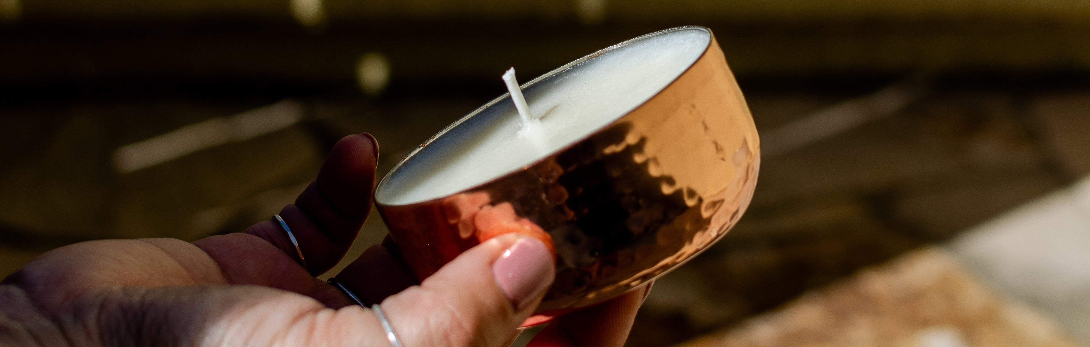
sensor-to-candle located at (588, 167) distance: 0.23 meters
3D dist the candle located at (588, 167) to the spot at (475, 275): 0.04 meters
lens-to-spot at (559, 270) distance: 0.24 meters
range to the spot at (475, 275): 0.24 meters
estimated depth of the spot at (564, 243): 0.24 meters
